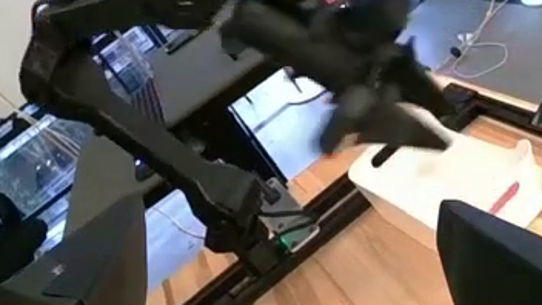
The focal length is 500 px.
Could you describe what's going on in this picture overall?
A black robotic arm reaches across a wooden surface, its far end blurred as if moving near a white container with a reddish mark or item on it. Black rails run along the surface, and a small green light glows near the arm's base. Two dark gripper fingers show at the bottom corners, with dark surfaces and a cable in the background.
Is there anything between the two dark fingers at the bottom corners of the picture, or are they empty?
Nothing, they're empty
Could you work out the distance between the spot at pixel (x=488, y=6) and the spot @ (x=507, y=196)? I need it in cm.
About 244.0 centimetres
If I'm looking through this camera, how far away is the spot @ (x=507, y=196)? I need it in cm.
About 50.0 centimetres
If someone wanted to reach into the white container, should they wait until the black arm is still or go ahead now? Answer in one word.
Wait
